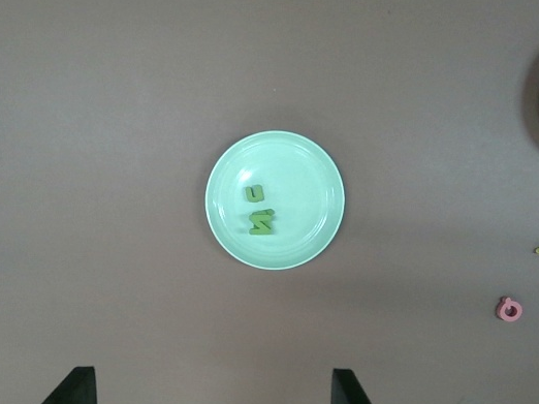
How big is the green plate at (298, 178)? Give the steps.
True size: about 20.0 cm
Edge pixels: (205, 200), (344, 200)
Apparent size = 344 - 205 = 139 px
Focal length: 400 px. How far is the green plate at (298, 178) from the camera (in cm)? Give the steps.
Depth = focal length * true size / apparent size = 400 * 20.0 / 139 = 57.6 cm
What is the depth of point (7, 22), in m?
0.576
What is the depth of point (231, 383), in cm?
65.3
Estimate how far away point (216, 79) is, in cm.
57.8
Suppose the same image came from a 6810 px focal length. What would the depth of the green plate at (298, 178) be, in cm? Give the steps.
Depth = focal length * true size / apparent size = 6810 * 20.0 / 139 = 979.9 cm
